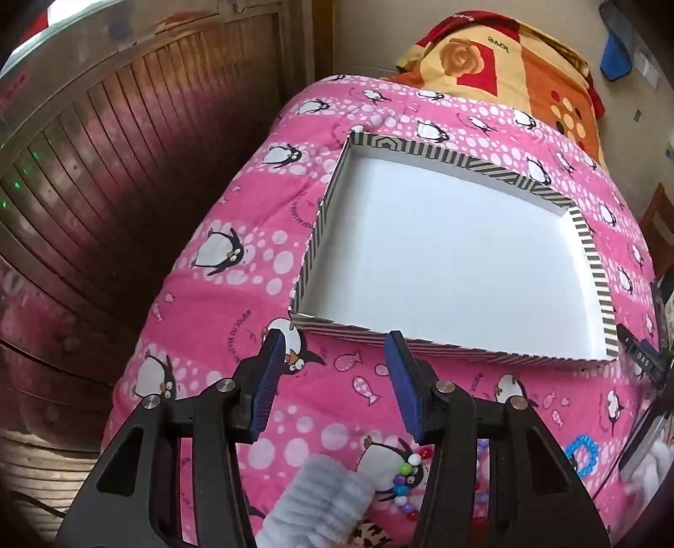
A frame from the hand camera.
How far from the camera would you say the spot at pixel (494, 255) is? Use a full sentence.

From the viewpoint of this photo, the spot at pixel (494, 255) is 22.4 cm away.

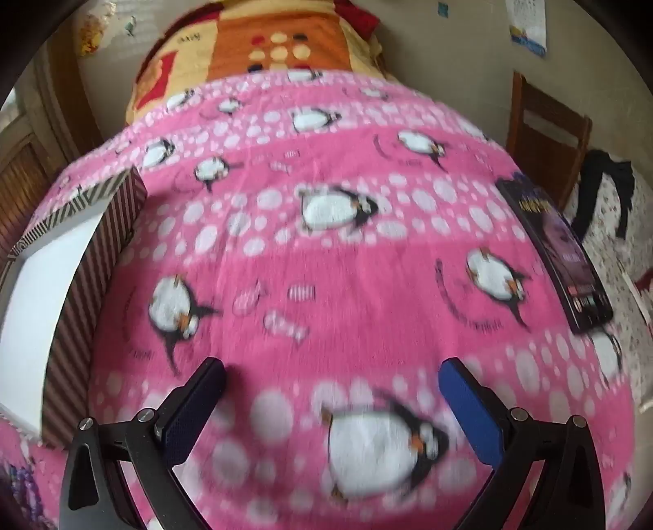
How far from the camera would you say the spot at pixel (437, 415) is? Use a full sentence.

From the viewpoint of this photo, the spot at pixel (437, 415) is 9.5 cm away.

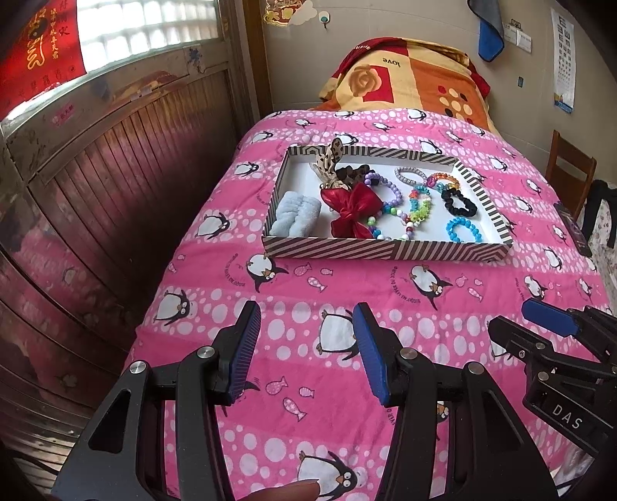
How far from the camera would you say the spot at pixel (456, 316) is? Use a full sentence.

From the viewpoint of this photo, the spot at pixel (456, 316) is 21.3 cm away.

